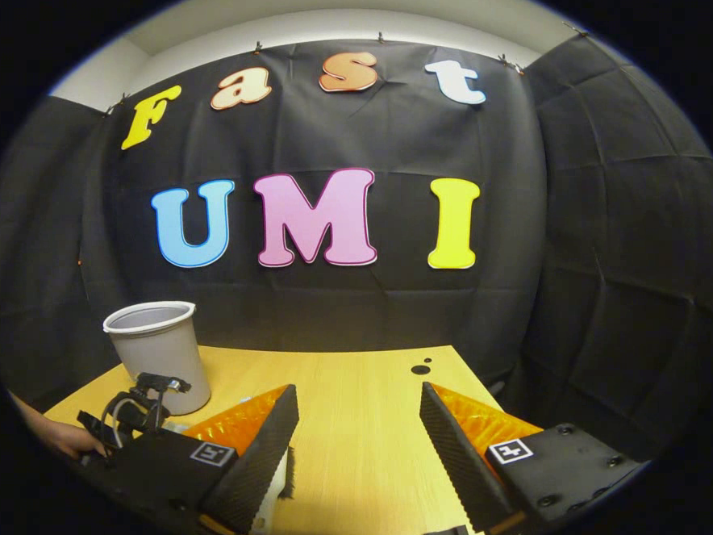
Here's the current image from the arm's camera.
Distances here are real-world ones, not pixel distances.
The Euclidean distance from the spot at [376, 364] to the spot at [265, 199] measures 615 mm.
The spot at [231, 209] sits 678 mm from the camera.
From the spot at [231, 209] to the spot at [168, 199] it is 248 mm.
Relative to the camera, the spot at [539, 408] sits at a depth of 648 mm.
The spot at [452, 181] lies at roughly 695 mm from the camera.
